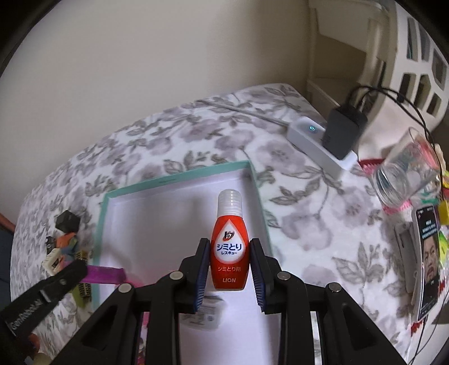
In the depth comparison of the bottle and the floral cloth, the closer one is the bottle.
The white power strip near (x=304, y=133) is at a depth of 229 mm.
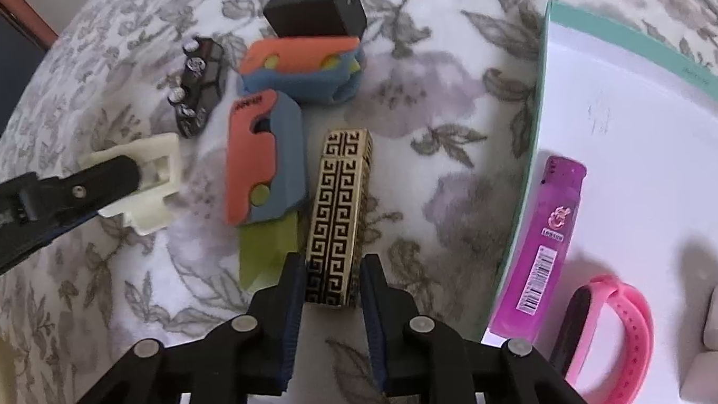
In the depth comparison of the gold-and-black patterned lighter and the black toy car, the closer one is the gold-and-black patterned lighter.
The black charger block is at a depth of 158 mm.
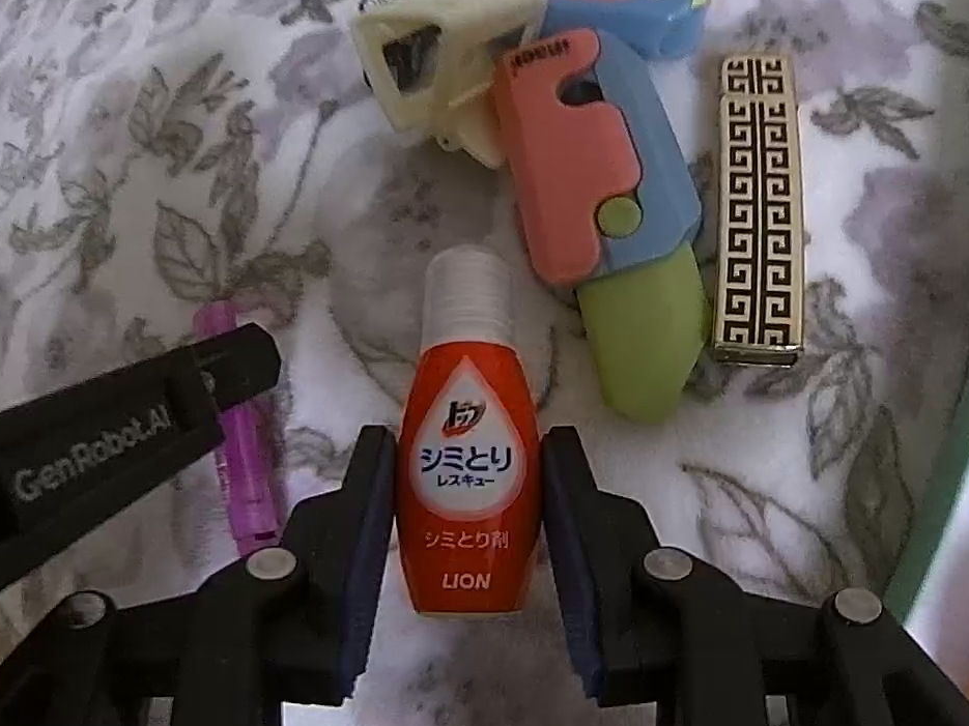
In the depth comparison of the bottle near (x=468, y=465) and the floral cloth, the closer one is the bottle.
